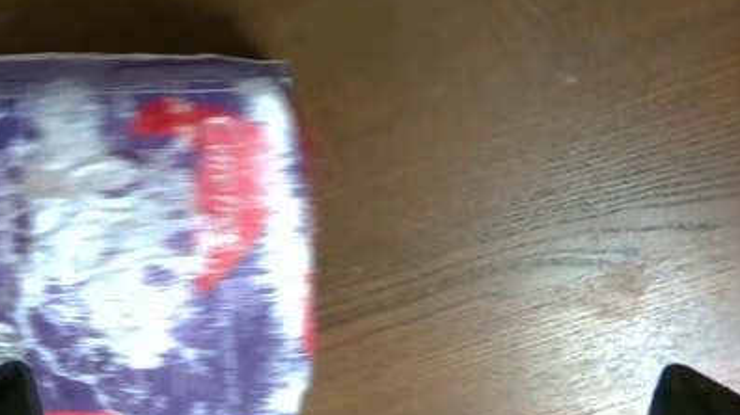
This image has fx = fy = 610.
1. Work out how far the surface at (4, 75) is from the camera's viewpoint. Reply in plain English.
The camera is separated from the surface at (4, 75) by 18.2 cm.
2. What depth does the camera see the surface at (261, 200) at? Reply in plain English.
Looking through the camera, the surface at (261, 200) is about 19.4 cm away.
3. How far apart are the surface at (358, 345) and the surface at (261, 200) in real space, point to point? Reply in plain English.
The 3D distance between the surface at (358, 345) and the surface at (261, 200) comes to 10.4 cm.
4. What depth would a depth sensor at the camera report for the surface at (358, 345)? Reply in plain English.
From the viewpoint of this photo, the surface at (358, 345) is 27.1 cm away.
